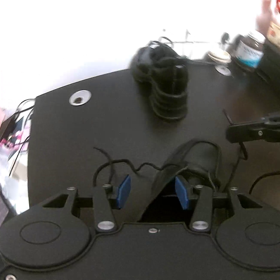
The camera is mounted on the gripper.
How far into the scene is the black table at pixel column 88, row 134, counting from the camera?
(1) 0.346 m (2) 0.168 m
1
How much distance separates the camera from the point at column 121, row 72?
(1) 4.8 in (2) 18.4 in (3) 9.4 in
2
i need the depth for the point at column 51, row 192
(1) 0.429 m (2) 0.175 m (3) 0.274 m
3
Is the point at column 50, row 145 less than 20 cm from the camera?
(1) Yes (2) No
2
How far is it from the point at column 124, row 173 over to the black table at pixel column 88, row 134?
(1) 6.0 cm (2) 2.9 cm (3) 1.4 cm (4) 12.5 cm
4
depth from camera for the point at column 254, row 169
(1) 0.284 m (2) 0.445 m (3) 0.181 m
1
